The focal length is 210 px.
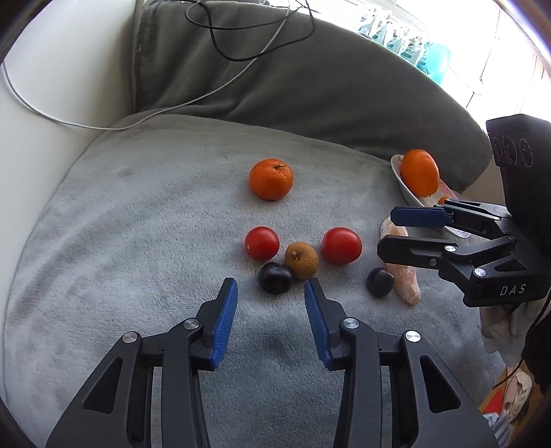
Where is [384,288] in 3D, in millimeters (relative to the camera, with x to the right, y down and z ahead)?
(93, 49, 152)

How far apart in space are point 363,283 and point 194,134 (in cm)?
25.3

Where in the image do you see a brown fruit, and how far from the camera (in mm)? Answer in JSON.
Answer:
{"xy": [302, 260], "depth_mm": 146}

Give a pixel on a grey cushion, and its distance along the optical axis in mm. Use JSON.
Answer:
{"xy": [293, 86], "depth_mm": 269}

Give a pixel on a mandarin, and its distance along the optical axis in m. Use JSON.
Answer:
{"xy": [271, 178], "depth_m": 0.182}

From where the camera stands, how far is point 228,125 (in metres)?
0.266

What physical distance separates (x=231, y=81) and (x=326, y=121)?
167 mm

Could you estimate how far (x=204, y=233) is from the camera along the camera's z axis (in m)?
0.157

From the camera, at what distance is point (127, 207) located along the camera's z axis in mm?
152

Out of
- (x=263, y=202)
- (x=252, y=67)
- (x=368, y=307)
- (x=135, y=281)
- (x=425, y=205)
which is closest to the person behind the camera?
(x=135, y=281)

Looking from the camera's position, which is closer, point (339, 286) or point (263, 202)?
point (339, 286)

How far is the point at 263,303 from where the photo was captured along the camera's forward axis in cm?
13.5

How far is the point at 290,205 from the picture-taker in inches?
7.90

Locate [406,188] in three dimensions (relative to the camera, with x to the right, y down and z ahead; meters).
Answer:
(0.175, -0.052, 0.229)

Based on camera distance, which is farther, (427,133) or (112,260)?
(427,133)

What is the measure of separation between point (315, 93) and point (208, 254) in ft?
0.940

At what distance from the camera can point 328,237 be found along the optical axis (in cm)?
16.2

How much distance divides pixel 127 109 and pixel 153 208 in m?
0.248

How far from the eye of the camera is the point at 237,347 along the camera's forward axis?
0.366ft

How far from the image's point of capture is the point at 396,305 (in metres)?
0.153
